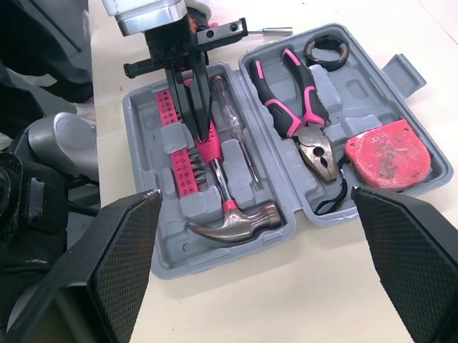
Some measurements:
Side to side, the width of the red tape measure is about 5.8 cm.
The camera sees the hammer at a depth of 22.3 cm.
